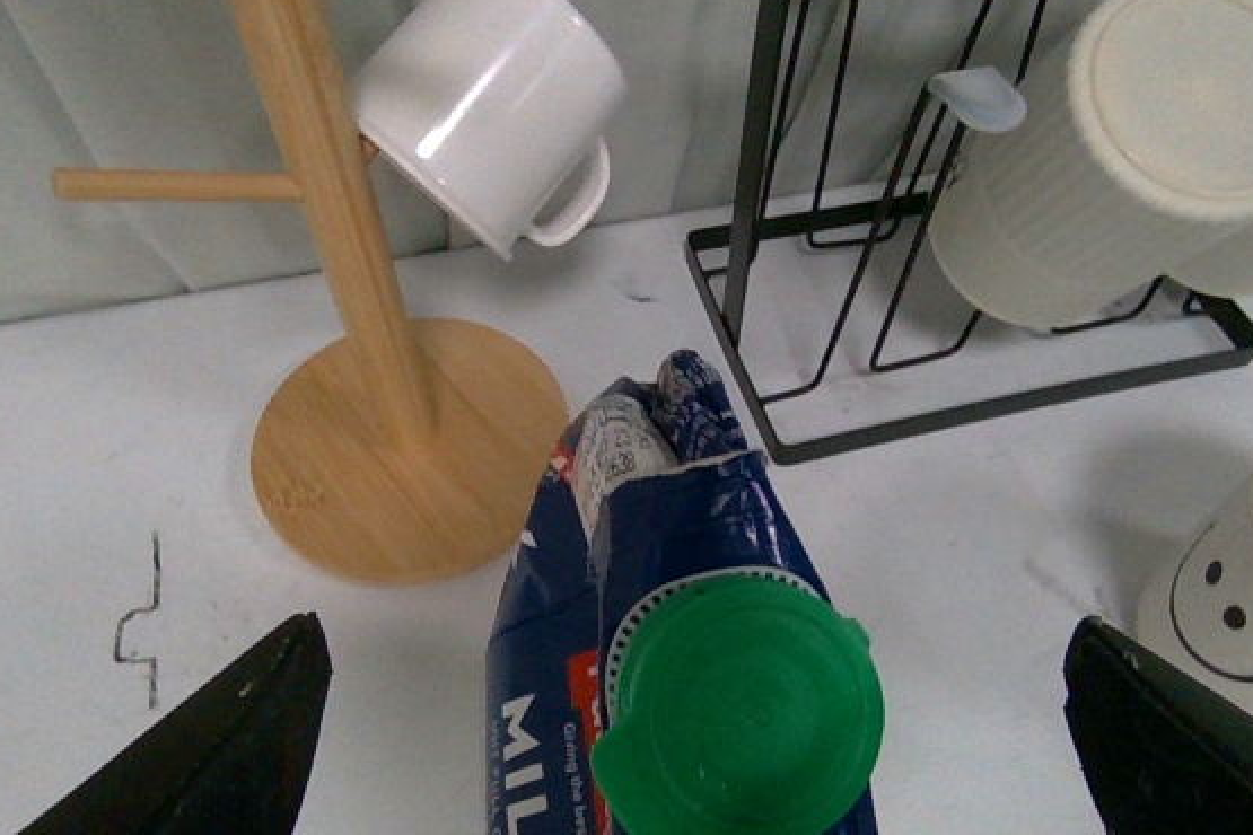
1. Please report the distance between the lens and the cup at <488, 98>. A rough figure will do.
10 inches.
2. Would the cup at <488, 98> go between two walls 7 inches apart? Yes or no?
Yes.
